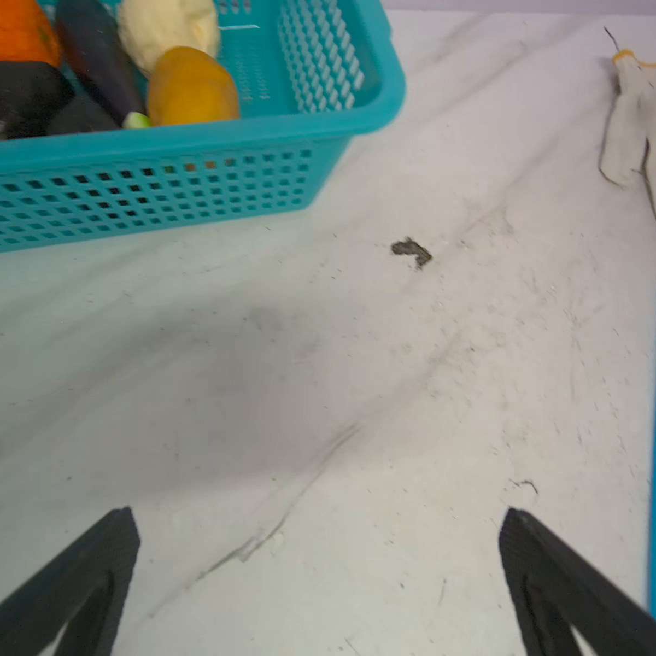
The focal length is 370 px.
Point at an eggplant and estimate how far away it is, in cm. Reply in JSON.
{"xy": [88, 30], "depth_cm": 26.6}
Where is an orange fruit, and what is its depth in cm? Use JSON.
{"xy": [194, 94], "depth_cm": 22.7}
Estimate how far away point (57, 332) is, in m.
0.231
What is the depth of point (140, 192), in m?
0.210
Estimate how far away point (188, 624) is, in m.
0.187
